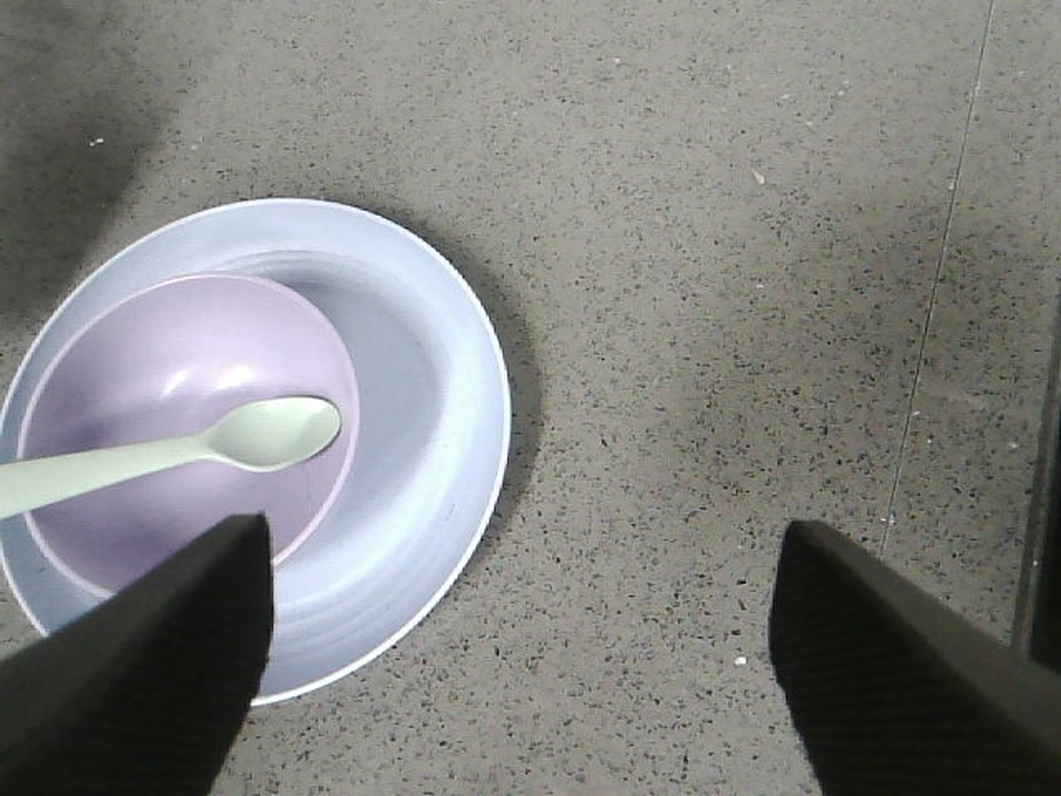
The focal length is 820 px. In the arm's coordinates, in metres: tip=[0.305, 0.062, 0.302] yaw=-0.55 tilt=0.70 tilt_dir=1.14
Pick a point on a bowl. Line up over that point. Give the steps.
Bowl: pixel (196, 347)
Going straight down, the gripper lands at: (573, 621)
Offset right in the picture ≈ -0.175 m
Offset up in the picture ≈ 0.120 m
Picture right, in the arm's axes = (cos(yaw), sin(yaw)) = (cos(-0.55), sin(-0.55)) = (0.853, -0.523)
Picture up, in the arm's axes = (-sin(yaw), cos(yaw)) = (0.523, 0.853)
Move = offset right × picture right + offset up × picture up = -0.175 × (0.853, -0.523) + 0.120 × (0.523, 0.853) = (-0.087, 0.194) m
New position = tip + move = (0.305, 0.062) + (-0.087, 0.194) = (0.218, 0.256) m
Distance to move = √((-0.087)² + 0.194²) = 0.213 m
Lined up to begin with (within 0.02 m)? 0.213 ≥ 0.02, so no
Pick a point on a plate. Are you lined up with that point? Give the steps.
Plate: pixel (403, 526)
Going straight down, the gripper lands at: (573, 621)
Offset right in the picture ≈ -0.072 m
Offset up in the picture ≈ 0.038 m
Picture right, in the arm's axes = (cos(yaw), sin(yaw)) = (cos(-0.55), sin(-0.55)) = (0.853, -0.523)
Picture up, in the arm's axes = (-sin(yaw), cos(yaw)) = (0.523, 0.853)
Move = offset right × picture right + offset up × picture up = -0.072 × (0.853, -0.523) + 0.038 × (0.523, 0.853) = (-0.042, 0.070) m
New position = tip + move = (0.305, 0.062) + (-0.042, 0.070) = (0.263, 0.132) m
Distance to move = √((-0.042)² + 0.070²) = 0.082 m
Lined up (within 0.02 m)? 0.082 ≥ 0.02, so no
